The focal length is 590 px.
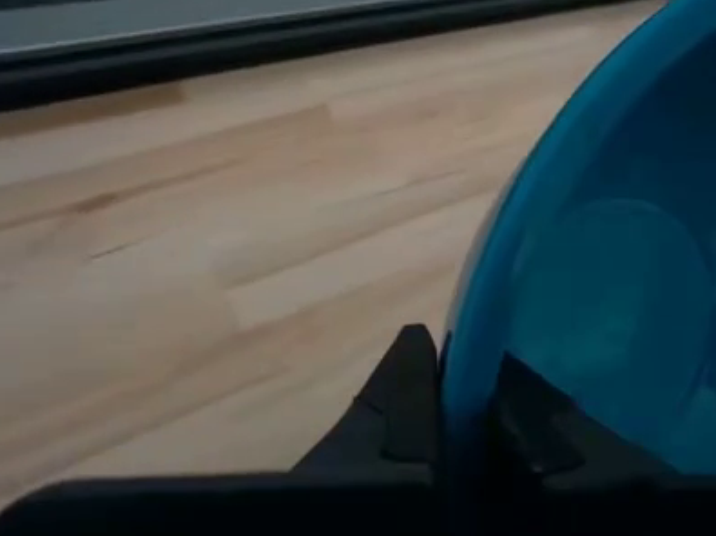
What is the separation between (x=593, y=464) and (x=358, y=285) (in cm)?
25.8

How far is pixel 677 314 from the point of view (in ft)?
0.403

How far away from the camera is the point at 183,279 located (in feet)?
0.957

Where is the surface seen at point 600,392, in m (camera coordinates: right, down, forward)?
(0.051, 0.026, 0.120)

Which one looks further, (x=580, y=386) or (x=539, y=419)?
(x=580, y=386)

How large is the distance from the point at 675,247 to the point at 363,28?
0.321 metres

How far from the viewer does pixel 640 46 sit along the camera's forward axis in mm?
80

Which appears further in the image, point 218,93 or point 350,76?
point 350,76

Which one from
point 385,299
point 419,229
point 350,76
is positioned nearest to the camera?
point 385,299

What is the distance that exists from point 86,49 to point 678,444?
0.336m

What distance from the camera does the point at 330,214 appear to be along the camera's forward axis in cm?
33.2

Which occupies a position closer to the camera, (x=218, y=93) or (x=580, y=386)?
(x=580, y=386)

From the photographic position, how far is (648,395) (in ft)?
0.406

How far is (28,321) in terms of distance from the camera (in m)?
0.265

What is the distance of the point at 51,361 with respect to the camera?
26.0 centimetres

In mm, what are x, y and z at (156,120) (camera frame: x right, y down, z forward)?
(-110, -82, 330)

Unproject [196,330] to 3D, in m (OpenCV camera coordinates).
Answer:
(-0.075, 0.029, 0.282)

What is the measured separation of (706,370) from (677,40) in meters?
0.079

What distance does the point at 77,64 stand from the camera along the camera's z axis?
318mm

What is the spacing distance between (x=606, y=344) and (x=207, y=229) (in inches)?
9.09

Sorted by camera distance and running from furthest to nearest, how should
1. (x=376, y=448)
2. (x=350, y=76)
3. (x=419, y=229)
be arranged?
(x=350, y=76), (x=419, y=229), (x=376, y=448)

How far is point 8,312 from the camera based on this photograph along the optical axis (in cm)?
26.4

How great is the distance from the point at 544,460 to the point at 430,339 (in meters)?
0.041
